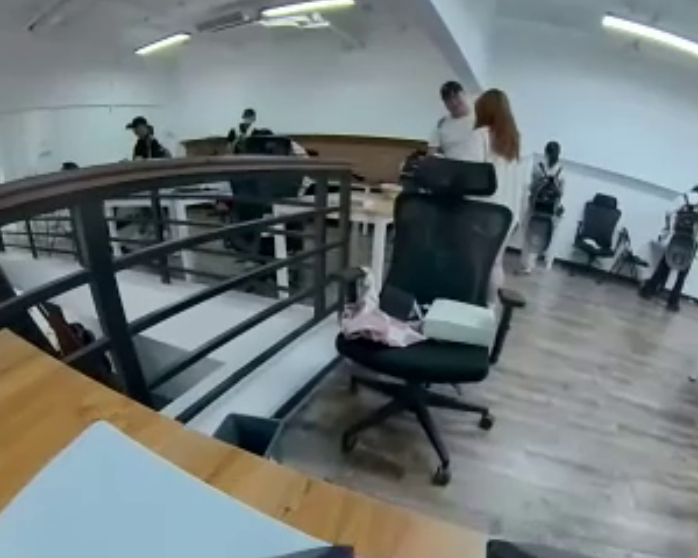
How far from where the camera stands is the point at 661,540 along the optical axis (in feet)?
2.289

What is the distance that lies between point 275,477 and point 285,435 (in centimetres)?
116.9

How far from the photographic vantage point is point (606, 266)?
171.35 inches

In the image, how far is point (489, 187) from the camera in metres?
1.448

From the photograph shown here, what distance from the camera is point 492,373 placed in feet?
5.849

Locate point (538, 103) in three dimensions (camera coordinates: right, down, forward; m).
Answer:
(2.359, -2.475, 4.260)

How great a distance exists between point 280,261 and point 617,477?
1698 millimetres

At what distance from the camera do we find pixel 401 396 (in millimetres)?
1297

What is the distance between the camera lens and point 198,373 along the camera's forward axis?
2.047m

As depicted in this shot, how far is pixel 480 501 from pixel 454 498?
0.308 feet

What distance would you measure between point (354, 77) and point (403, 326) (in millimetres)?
5069

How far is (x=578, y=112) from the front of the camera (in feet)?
13.366

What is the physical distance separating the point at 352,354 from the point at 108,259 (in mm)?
718

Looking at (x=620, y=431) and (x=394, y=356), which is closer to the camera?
(x=394, y=356)

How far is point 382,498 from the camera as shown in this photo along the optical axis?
1006mm

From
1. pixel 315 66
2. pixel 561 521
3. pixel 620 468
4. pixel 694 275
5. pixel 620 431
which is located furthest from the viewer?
pixel 315 66

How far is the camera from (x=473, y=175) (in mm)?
1470

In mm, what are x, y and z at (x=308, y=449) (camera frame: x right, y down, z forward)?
(-175, 639, 1243)

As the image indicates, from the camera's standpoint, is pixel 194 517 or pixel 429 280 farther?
pixel 429 280

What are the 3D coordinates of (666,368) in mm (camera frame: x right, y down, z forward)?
(2338, 528, 1902)

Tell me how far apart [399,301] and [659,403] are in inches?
69.87

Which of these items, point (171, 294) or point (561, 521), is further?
point (171, 294)

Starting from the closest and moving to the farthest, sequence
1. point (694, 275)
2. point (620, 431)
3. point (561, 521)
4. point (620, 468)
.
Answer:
1. point (561, 521)
2. point (620, 468)
3. point (620, 431)
4. point (694, 275)
